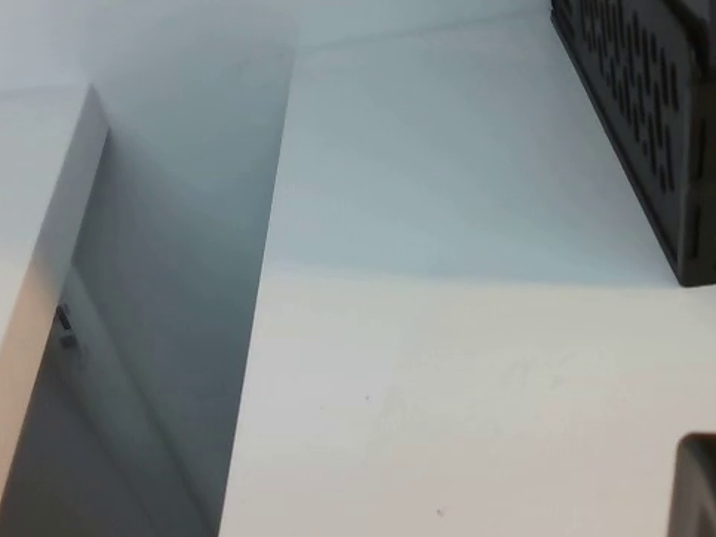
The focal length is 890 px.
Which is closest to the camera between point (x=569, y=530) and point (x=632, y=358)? Point (x=569, y=530) sits closer.
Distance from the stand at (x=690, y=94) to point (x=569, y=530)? Estimated: 15.8 centimeters.
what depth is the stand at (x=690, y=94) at It's about 31.7 centimeters away.
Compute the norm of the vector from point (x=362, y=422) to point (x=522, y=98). I'd say 24.6 centimeters.
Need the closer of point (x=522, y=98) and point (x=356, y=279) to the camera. Point (x=356, y=279) is closer to the camera.
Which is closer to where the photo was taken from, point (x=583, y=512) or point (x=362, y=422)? Point (x=583, y=512), I think.
